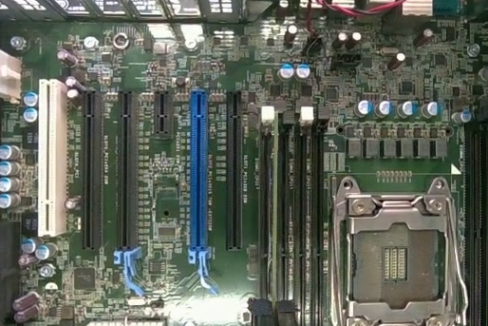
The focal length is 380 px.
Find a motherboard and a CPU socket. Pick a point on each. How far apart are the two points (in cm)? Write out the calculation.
Motherboard: at (224, 167), depth ≈ 22.2 cm
CPU socket: at (395, 273), depth ≈ 22.3 cm
Offset in the image plane ≈ 12.0 cm
Depth offset = 22.3 - 22.2 = 0.1 cm
Straight-line distance = √(offset in the image plane² + depth offset²) = √(12.0² + 0.1²) = 12.0 cm
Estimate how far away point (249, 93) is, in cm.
22.3
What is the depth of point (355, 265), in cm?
22.1
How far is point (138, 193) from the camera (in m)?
0.220
